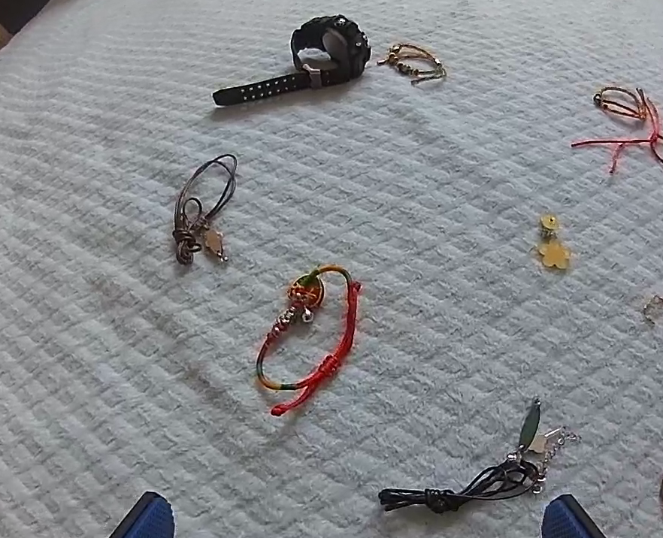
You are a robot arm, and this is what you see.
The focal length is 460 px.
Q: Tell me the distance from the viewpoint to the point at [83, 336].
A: 26.2 cm.
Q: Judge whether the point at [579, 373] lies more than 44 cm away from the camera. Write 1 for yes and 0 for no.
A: 0
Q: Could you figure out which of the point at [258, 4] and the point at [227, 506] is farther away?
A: The point at [258, 4] sits farther back.
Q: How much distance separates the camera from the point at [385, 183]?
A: 30.3 cm from the camera.
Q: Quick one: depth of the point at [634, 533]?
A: 17.0 cm.
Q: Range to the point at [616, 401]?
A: It's 21.0 cm away.
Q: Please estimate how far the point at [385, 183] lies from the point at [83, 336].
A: Close to 21.8 cm.
